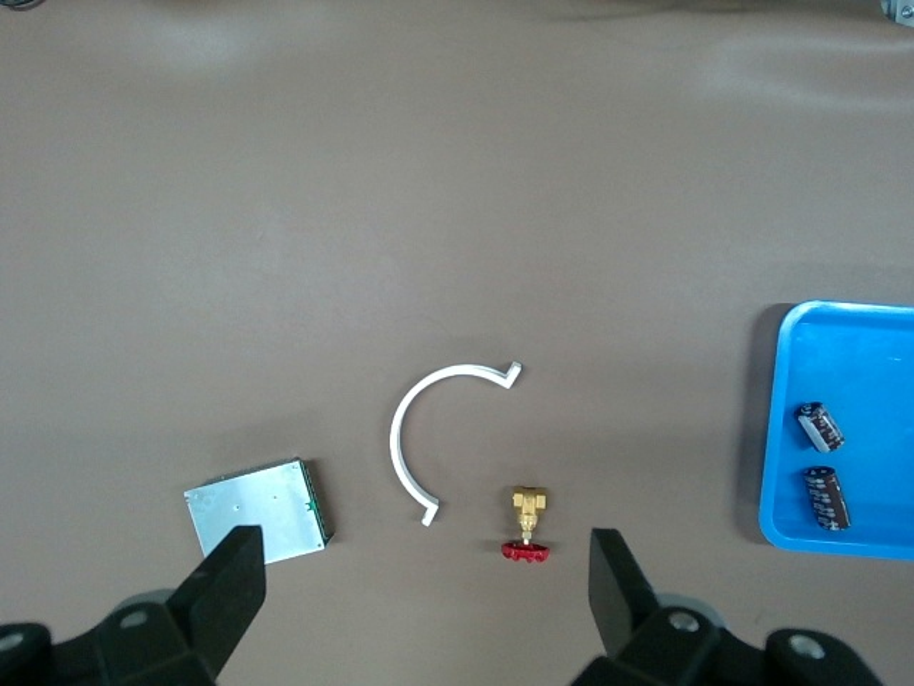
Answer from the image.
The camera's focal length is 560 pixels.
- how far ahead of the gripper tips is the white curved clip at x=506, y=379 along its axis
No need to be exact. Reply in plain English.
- The white curved clip at x=506, y=379: 42cm.
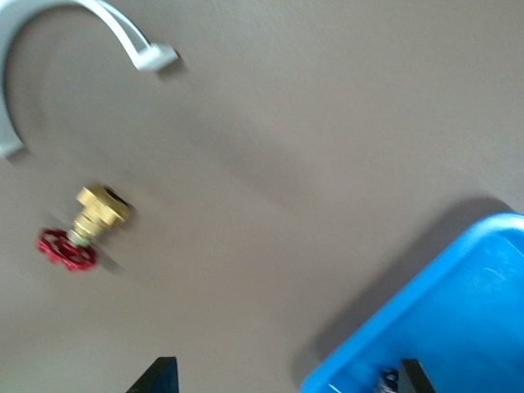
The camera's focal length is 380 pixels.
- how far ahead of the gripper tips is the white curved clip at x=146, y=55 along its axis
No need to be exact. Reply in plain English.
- The white curved clip at x=146, y=55: 13cm.
